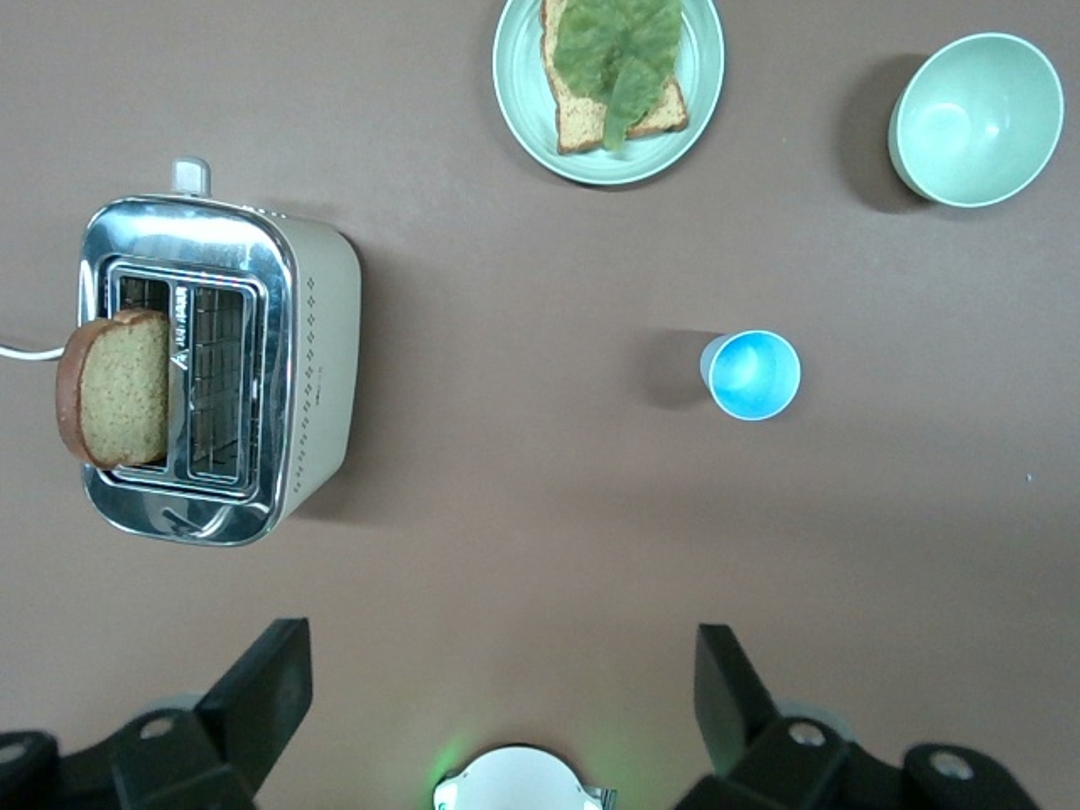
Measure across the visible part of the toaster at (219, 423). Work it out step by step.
Actual size ≈ 24.9 cm
Edge pixels: (219, 201), (219, 544)
Apparent size = 544 - 201 = 343 px
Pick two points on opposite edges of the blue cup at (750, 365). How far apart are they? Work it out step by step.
Actual size ≈ 8.2 cm
Edge pixels: (750, 331), (750, 419)
Apparent size = 419 - 331 = 88 px
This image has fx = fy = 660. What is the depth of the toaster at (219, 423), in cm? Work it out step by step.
Distance from the camera = focal length × actual size / apparent size = 660 × 24.9 / 343 = 47.9 cm
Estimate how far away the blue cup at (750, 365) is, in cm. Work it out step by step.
Distance from the camera = focal length × actual size / apparent size = 660 × 8.2 / 88 = 61.5 cm
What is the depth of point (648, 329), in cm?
63.0
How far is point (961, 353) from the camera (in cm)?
63.0
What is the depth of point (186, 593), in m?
0.690
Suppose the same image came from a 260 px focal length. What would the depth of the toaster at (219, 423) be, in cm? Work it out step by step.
Distance from the camera = focal length × actual size / apparent size = 260 × 24.9 / 343 = 18.9 cm
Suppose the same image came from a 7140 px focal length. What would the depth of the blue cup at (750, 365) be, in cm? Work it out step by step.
Distance from the camera = focal length × actual size / apparent size = 7140 × 8.2 / 88 = 665.3 cm
